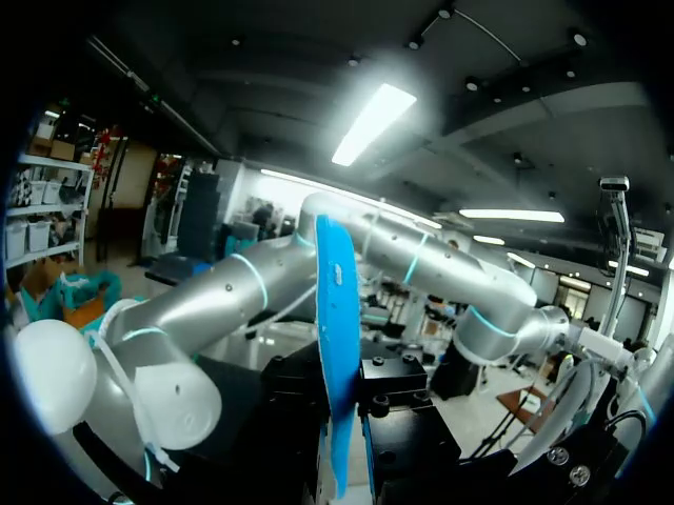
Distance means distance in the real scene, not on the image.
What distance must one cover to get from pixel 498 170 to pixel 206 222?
150.09 inches

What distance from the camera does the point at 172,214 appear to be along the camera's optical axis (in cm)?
283.7

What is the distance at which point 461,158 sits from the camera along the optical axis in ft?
9.37

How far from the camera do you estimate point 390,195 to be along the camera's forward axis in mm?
5170

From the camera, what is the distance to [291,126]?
3.51m

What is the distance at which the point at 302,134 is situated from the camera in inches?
148.41

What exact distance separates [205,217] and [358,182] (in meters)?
4.09

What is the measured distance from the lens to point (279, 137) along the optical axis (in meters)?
4.05

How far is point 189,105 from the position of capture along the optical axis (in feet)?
7.54

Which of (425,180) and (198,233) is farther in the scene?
(425,180)

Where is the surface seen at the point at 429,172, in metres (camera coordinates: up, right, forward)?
(1.725, 1.589, 3.872)

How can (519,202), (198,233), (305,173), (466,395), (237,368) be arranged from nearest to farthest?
1. (237,368)
2. (198,233)
3. (466,395)
4. (519,202)
5. (305,173)

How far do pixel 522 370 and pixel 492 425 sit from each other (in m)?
1.51

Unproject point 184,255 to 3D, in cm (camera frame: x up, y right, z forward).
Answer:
(4.6, -132.6, 146.4)

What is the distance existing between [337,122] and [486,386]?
4.39m

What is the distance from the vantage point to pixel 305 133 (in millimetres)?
3678

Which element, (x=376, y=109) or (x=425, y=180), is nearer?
(x=376, y=109)
